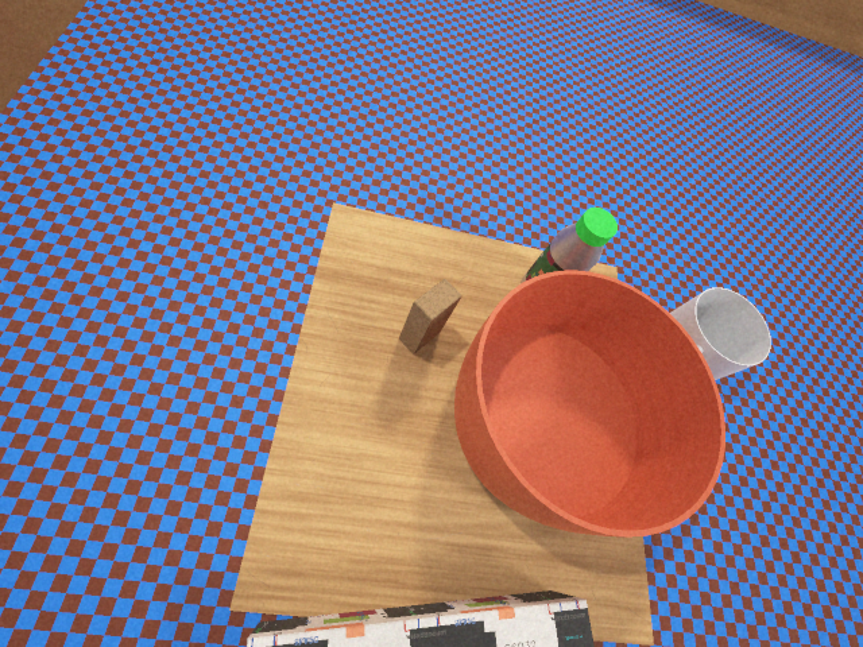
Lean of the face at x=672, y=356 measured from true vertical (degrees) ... 2 deg
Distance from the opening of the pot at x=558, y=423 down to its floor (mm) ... 88 millimeters
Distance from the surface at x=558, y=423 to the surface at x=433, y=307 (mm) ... 162 millimeters
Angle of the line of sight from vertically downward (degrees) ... 28 deg
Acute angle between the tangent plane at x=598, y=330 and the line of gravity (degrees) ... 9 deg
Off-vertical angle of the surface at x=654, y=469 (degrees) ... 9 deg
